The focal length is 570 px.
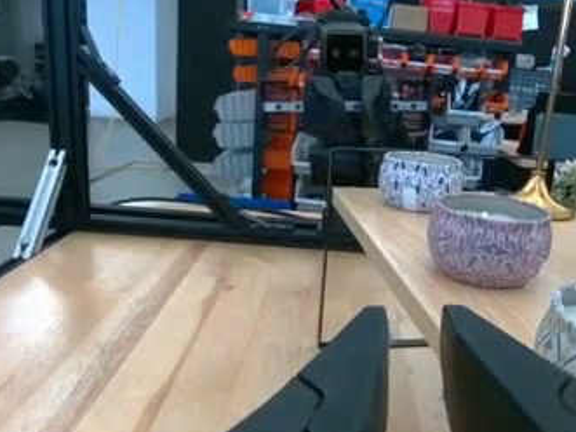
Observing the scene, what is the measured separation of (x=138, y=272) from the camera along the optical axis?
2.161 ft

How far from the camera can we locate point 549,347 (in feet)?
0.524

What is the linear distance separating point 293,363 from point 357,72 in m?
0.309

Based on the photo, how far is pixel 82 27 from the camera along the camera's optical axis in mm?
749

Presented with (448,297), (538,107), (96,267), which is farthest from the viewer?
(538,107)

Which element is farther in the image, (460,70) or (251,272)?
(460,70)

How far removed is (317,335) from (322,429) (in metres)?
0.477

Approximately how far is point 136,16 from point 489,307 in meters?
4.247

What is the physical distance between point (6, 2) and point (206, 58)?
1831 millimetres

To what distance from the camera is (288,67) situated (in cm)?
276.1

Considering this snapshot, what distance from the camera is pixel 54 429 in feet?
1.275

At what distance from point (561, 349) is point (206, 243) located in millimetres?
645

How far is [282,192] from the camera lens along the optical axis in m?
2.798

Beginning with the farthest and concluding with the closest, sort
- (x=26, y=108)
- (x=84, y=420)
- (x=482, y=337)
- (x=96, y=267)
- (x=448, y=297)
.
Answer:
(x=26, y=108) → (x=96, y=267) → (x=84, y=420) → (x=448, y=297) → (x=482, y=337)

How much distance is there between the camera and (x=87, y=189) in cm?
78.9

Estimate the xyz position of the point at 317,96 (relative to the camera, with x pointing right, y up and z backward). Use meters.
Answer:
(0.031, 0.118, -0.564)

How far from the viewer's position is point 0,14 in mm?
4426

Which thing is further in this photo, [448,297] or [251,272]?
[251,272]

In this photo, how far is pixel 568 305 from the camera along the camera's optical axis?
0.174 metres

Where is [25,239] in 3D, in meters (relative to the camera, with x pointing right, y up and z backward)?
(-0.305, -0.028, -0.701)

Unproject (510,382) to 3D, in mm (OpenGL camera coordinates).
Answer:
(29, -22, -69)

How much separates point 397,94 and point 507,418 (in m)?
0.572
